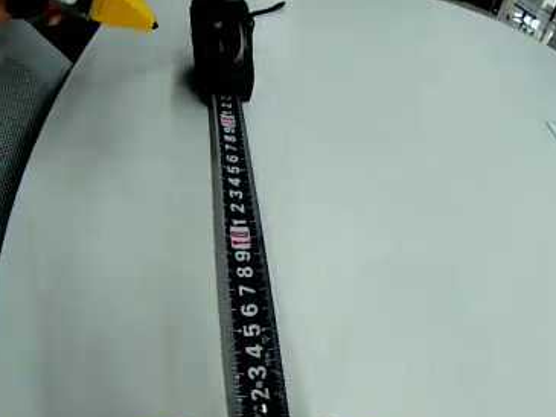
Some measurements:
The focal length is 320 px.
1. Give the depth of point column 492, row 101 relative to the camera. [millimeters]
approximately 305 mm
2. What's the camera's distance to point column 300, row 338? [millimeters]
approximately 150 mm
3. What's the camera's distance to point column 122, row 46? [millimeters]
approximately 334 mm
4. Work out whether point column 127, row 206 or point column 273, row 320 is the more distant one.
point column 127, row 206
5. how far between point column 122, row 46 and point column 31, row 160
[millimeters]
approximately 196 mm
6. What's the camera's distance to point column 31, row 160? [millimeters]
approximately 222 mm
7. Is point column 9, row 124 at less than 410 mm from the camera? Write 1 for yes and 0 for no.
1
